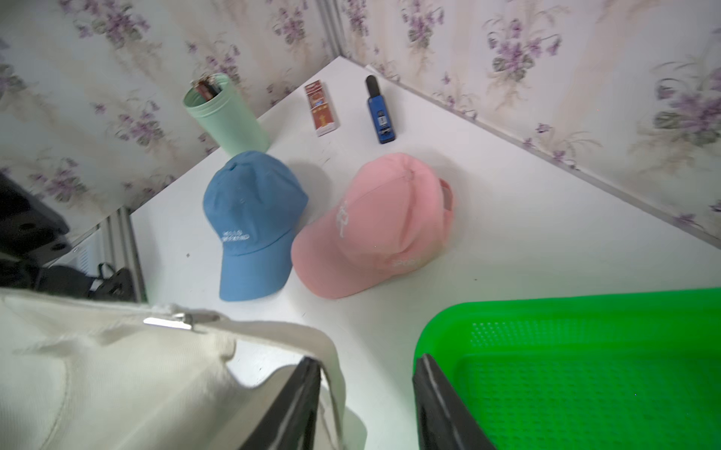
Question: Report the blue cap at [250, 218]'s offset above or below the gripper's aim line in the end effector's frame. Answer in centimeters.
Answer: Move the gripper 9.0cm down.

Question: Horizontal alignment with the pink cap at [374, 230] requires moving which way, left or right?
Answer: It's right for the pink cap at [374, 230].

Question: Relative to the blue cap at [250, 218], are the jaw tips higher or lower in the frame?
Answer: The jaw tips are lower in the frame.

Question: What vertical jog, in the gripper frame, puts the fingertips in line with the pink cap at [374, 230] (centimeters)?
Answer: You'd move 7.6cm down.

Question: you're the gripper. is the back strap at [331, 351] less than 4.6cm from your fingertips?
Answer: Yes

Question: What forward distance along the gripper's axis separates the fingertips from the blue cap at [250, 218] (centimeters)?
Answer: Something like 31.1cm.

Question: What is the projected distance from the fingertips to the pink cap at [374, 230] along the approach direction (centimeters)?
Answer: About 24.7cm along the axis.

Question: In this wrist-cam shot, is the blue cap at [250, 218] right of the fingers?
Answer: No

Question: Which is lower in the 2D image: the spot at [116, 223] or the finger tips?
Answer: The finger tips are lower in the 2D image.

